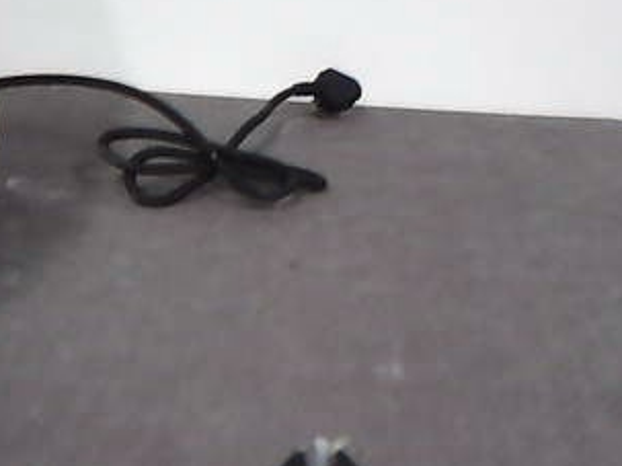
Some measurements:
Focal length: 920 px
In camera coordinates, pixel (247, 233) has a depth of 21.5 in.
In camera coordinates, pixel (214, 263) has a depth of 20.0 in.
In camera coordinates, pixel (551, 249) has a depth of 22.0 in.
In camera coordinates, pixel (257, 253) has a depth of 20.7 in.
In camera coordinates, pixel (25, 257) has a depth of 19.5 in.
